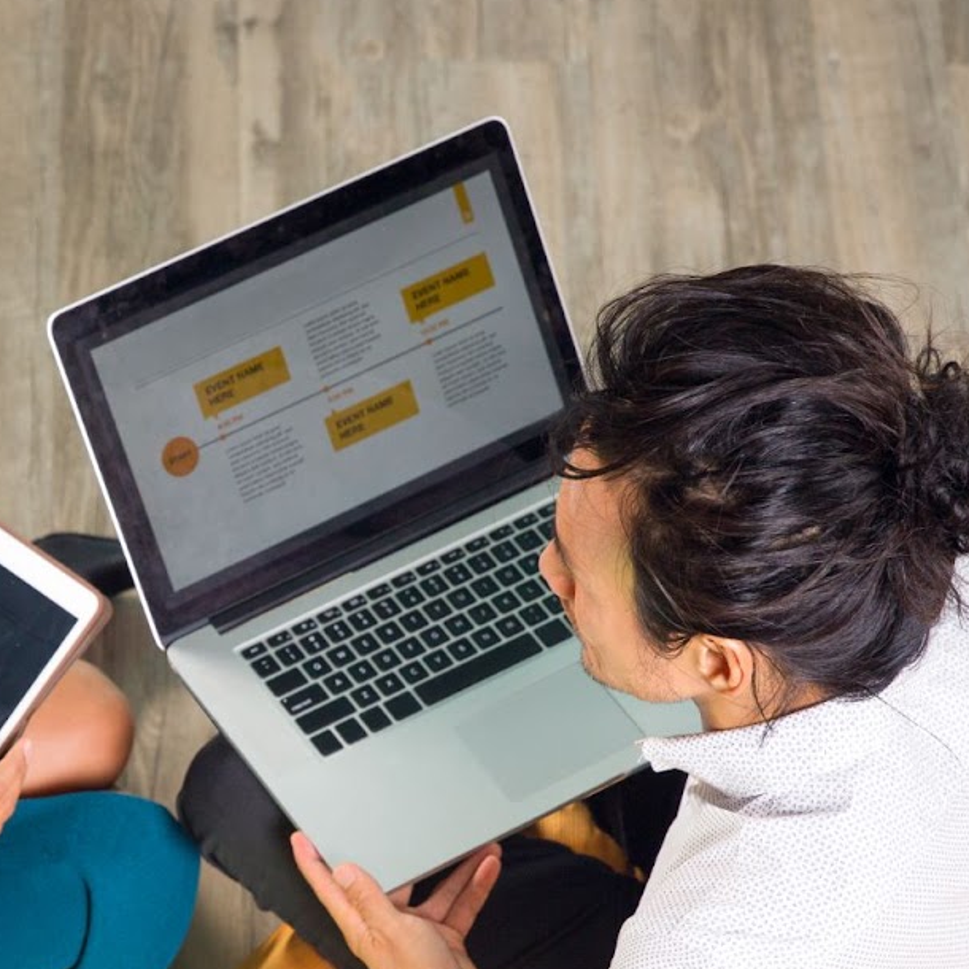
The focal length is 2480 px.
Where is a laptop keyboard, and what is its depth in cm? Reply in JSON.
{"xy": [415, 636], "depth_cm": 182.4}
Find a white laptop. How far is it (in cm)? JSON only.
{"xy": [364, 501], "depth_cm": 183.2}
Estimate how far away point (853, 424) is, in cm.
139.5
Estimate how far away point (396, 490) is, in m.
1.836
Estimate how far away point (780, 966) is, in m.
1.391
